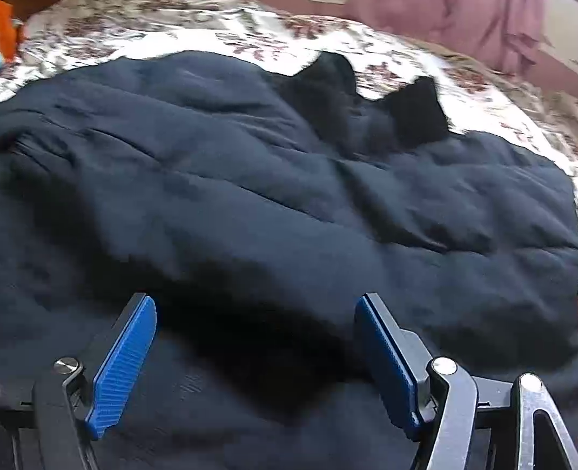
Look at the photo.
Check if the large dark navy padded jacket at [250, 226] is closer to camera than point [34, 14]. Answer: Yep
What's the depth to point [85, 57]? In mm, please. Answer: Depth: 580 mm.
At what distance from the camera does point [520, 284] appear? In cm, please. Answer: Approximately 19.4 cm.
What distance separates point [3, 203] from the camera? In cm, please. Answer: Approximately 15.9 cm.
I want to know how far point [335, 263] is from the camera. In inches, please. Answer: Point [335, 263] sits about 7.2 in away.
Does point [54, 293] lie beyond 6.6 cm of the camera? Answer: Yep
